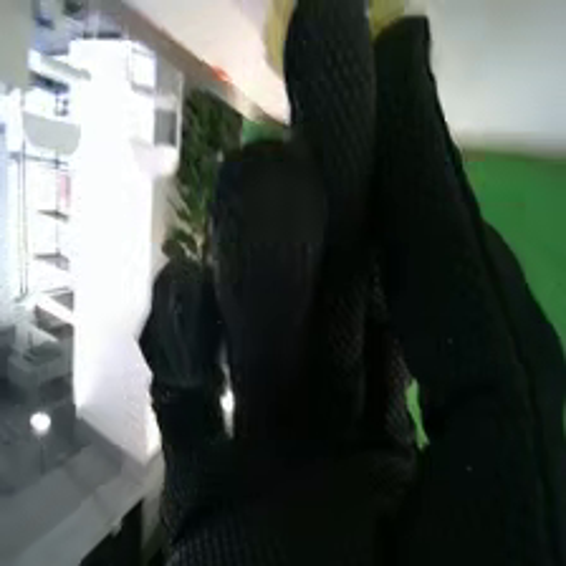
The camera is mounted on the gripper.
Query: Straight-line distance, the point at x=160, y=97 to the point at x=16, y=488 (cm)? Reply in plain English.
Result: Straight-line distance, the point at x=160, y=97 to the point at x=16, y=488: 246 cm.
Query: what is distance of the point at x=99, y=443 to the camera
(in cm) Use a full sentence.
Result: From the look of it, the point at x=99, y=443 is 295 cm from the camera.
Query: Judging from the image, how far is the point at x=125, y=506 from the point at x=223, y=137 (cm)? Use a full sentence.
Result: The straight-line distance between the point at x=125, y=506 and the point at x=223, y=137 is 210 cm.
Query: Report the point-to-point distance between the point at x=97, y=314 and the point at x=114, y=51. (in cm) Use a full sentence.
Result: Measured in 3D, the distance from the point at x=97, y=314 to the point at x=114, y=51 is 139 cm.
Query: How far away from the viewer does the point at x=160, y=97 sit (cm)? Use a full sentence.
Result: The point at x=160, y=97 is at a depth of 236 cm.
Query: Estimate the camera's range to the point at x=223, y=137. (in cm) Use a full sentence.
Result: The camera is separated from the point at x=223, y=137 by 261 cm.
Query: How far is the point at x=125, y=506 from where the picture was taken (cm)? Use a full sentence.
Result: The distance from the camera to the point at x=125, y=506 is 258 cm.
